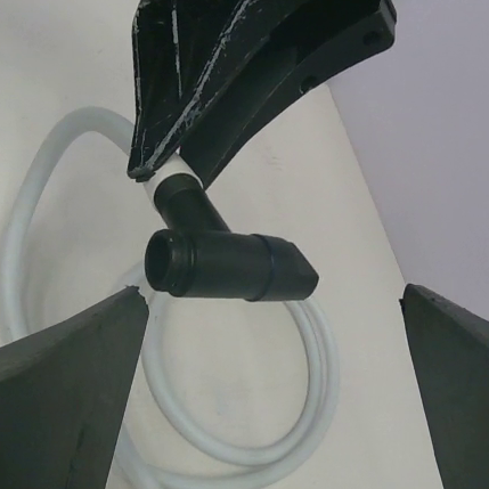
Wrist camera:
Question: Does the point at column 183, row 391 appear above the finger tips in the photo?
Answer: No.

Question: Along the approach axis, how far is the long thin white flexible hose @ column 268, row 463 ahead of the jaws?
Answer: 24 millimetres.

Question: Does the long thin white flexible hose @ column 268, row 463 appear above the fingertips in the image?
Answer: No.

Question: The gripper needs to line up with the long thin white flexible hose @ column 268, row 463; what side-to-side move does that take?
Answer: 8 millimetres left.

